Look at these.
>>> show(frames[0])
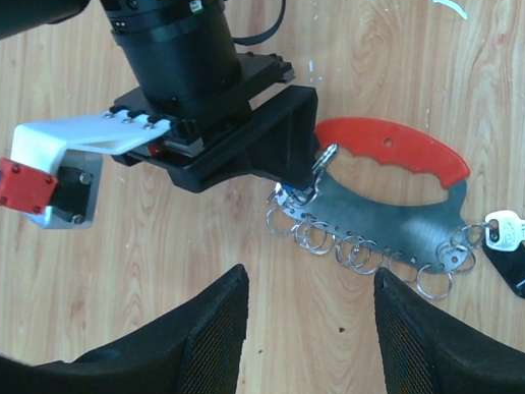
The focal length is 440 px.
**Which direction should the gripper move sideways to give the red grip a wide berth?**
left

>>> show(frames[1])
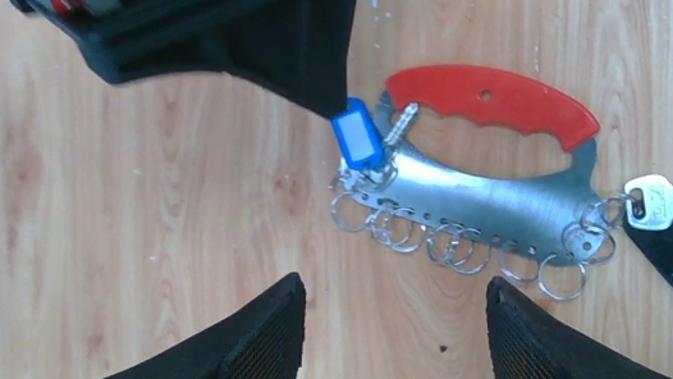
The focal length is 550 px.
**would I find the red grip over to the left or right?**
right

